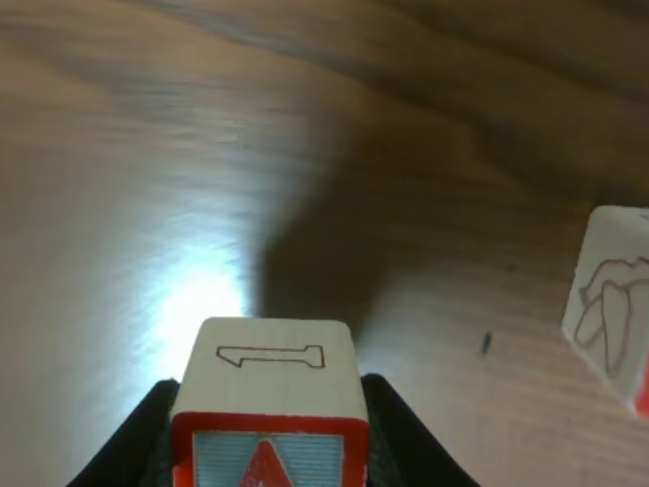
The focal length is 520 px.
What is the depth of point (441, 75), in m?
0.102
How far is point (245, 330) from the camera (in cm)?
9.7
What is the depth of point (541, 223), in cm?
10.6
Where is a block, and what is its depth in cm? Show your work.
Pixel: (271, 412)
Edges: (172, 418), (366, 418)
Apparent size = 366 - 172 = 194 px
True size ≈ 2.8 cm
Distance from the camera = focal length * true size / apparent size = 520 * 2.8 / 194 = 7.5 cm
